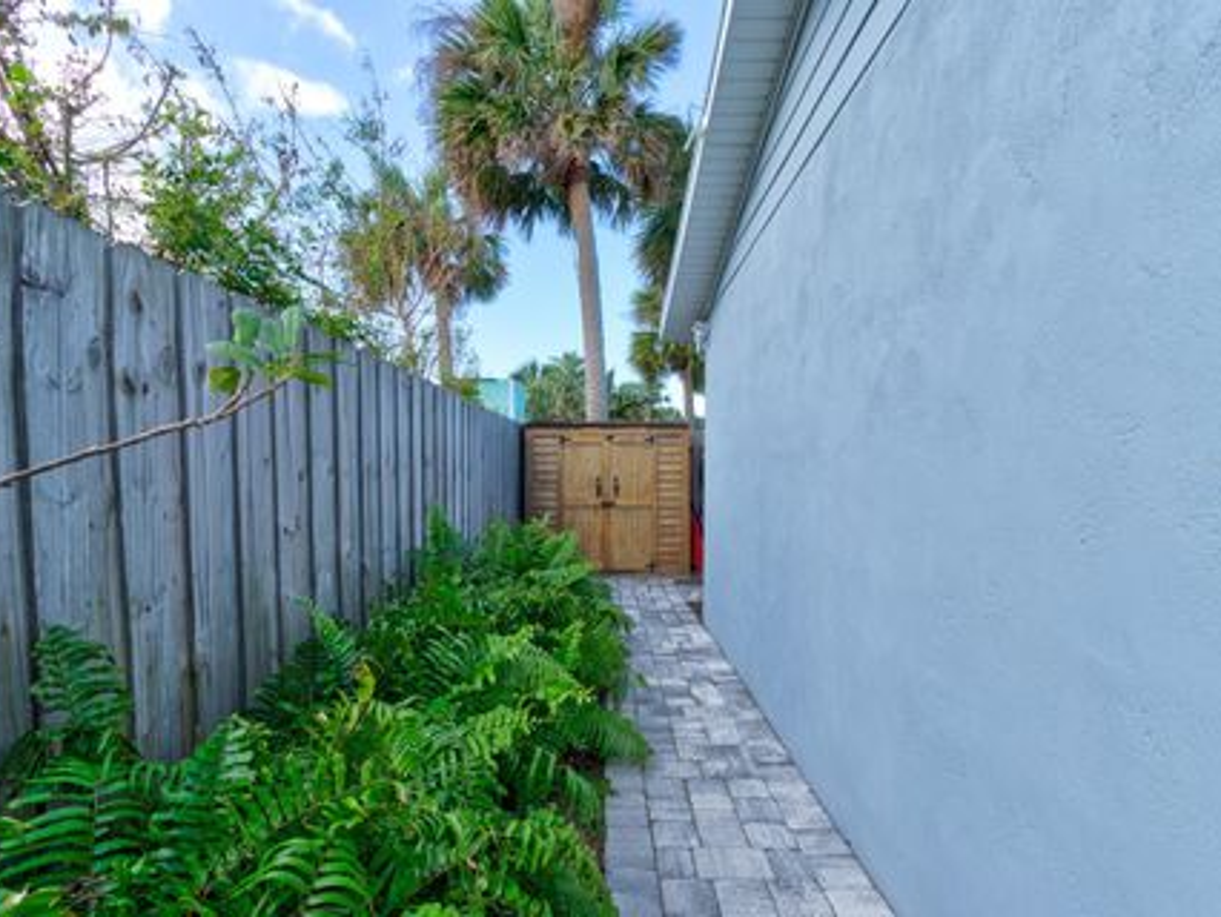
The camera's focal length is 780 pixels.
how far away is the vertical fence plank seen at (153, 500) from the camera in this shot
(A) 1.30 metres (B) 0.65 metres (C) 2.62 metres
(C)
